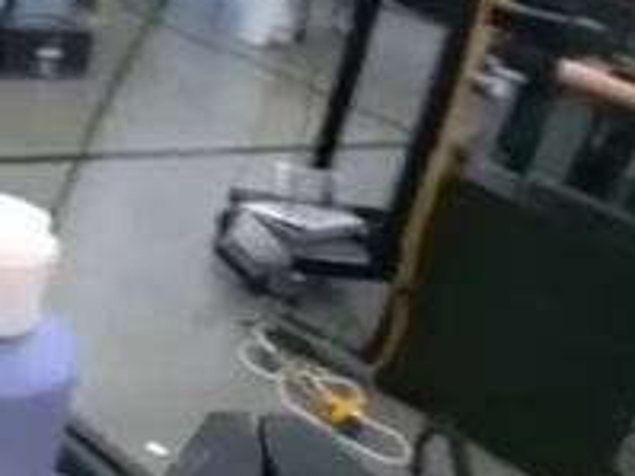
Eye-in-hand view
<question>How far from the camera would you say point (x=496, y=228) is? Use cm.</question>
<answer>240.2</answer>
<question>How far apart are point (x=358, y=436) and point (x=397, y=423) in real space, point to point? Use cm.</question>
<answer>13.2</answer>
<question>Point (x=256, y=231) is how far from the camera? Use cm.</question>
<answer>318.7</answer>
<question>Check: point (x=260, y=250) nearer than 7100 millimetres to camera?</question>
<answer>yes</answer>
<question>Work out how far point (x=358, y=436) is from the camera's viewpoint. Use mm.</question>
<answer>2345</answer>
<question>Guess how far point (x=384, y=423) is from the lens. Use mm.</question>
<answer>2421</answer>
